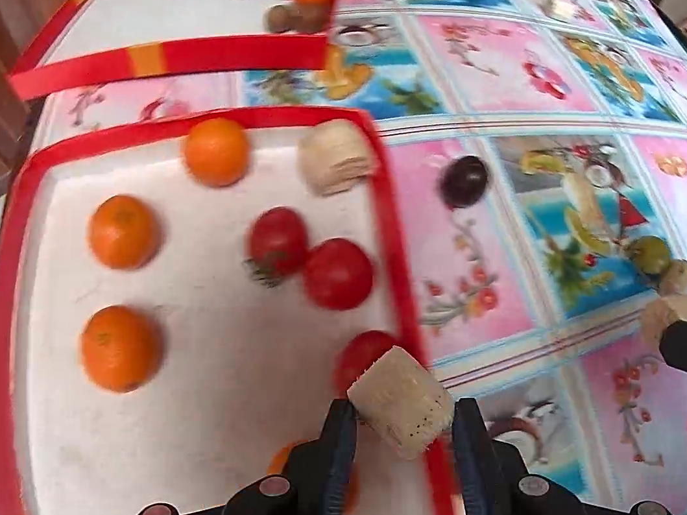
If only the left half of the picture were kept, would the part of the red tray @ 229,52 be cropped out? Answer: no
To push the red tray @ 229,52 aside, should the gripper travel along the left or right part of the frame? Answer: left
